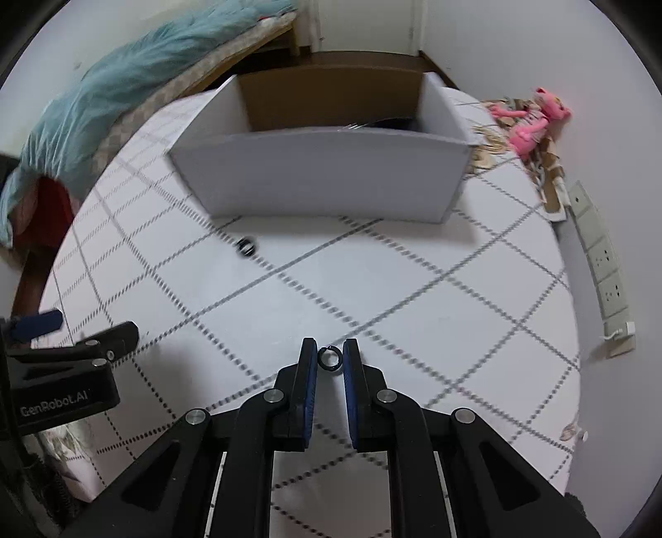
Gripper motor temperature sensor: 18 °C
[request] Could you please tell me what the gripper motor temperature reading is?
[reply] 18 °C
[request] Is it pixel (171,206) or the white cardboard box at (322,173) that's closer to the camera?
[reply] white cardboard box at (322,173)
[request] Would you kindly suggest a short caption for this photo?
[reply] Gripper holding a small dark ring
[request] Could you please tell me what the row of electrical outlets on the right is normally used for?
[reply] It is normally used to plug in electrical devices and supply them with power.
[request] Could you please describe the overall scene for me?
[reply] A two-fingered black gripper reaches over a table with a white, crisscross-patterned cover, where an open white box stands. A bed with a blue cover is in the background on the left, and a pink toy lies near the wall on the right. Another black device marked GenRobot.AI is at the left edge.
